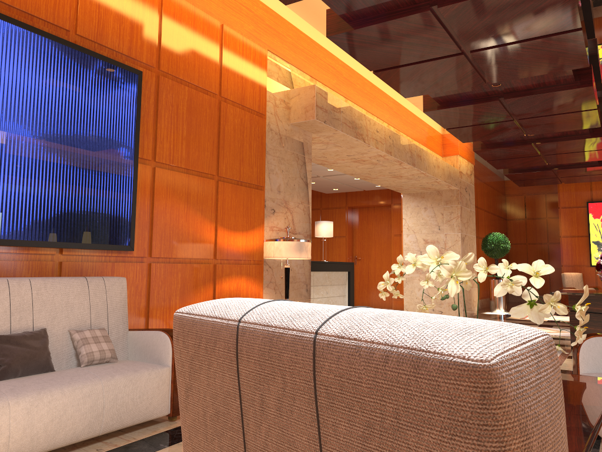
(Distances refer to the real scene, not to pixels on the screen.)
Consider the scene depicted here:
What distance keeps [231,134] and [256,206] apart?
0.80 m

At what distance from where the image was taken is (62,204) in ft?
11.7

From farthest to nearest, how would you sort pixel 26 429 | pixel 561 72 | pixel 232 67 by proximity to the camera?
pixel 561 72, pixel 232 67, pixel 26 429

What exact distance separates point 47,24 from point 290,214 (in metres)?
3.31

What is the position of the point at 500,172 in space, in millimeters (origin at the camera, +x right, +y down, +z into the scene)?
(6485, -1071, 16925)

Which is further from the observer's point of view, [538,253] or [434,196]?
[538,253]

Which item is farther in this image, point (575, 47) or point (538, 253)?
point (538, 253)

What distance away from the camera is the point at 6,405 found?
252cm

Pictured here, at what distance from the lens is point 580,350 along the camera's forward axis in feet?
11.1

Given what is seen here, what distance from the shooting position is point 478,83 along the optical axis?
20.9 feet

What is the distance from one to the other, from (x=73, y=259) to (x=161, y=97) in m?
1.57

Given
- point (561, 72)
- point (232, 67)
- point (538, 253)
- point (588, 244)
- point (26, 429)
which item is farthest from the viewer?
point (538, 253)

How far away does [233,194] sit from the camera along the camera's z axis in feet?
17.1

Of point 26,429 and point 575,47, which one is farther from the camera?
point 575,47

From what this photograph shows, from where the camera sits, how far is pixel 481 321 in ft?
1.54

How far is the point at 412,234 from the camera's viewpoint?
11.7m

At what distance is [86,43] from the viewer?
3882 millimetres

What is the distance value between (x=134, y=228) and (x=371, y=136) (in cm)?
422

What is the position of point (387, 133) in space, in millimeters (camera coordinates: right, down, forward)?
(1311, -1083, 7929)

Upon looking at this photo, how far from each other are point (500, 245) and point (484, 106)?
631 cm

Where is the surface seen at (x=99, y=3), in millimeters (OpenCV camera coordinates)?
(-1538, -1536, 3980)

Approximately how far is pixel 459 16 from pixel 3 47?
367 centimetres

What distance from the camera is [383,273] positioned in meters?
13.8
